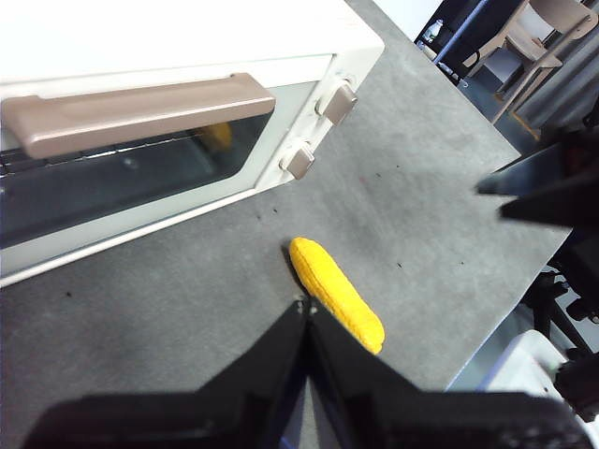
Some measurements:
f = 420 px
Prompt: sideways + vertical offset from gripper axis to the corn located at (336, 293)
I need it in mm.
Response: 27 millimeters to the right and 128 millimeters down

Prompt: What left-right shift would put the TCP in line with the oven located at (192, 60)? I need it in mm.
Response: 60 millimeters to the left

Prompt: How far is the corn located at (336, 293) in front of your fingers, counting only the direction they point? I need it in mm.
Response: 245 millimeters

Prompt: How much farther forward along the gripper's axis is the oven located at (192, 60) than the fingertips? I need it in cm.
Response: 13.2 centimeters

